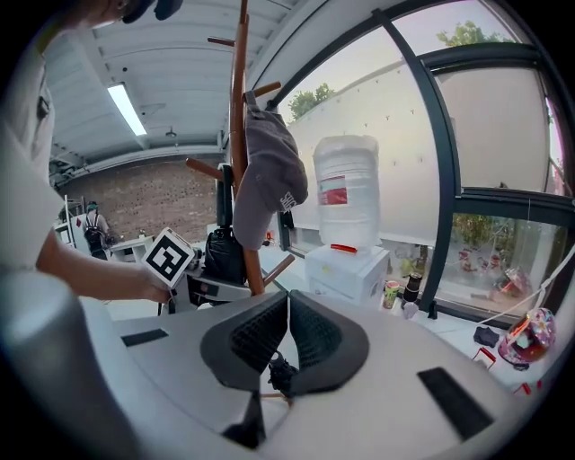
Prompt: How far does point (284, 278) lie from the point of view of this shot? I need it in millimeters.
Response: 1431 mm.

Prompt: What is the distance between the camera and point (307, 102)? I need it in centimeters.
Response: I'd say 115 cm.

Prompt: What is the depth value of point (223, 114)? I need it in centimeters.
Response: 196 cm from the camera.

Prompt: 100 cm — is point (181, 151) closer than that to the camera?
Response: no

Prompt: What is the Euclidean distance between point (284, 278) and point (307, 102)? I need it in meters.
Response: The distance is about 1.93 m.

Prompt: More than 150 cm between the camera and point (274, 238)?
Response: yes

